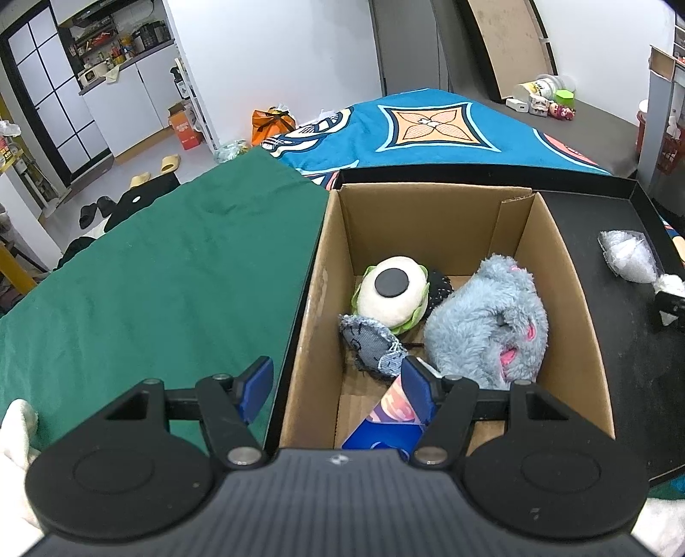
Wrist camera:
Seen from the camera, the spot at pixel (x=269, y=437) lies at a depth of 7.4 inches.
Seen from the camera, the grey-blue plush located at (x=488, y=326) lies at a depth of 6.7 inches.
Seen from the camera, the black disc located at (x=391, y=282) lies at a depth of 8.6 inches.
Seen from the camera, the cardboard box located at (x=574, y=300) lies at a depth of 5.6 inches.
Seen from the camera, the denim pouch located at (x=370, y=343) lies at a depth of 7.6 inches.
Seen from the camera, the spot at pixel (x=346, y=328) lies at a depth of 8.0 inches.
